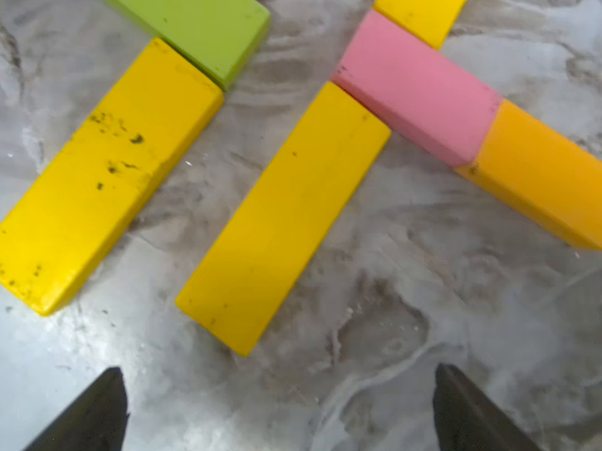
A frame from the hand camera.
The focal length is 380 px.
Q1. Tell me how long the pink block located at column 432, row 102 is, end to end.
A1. 60 mm

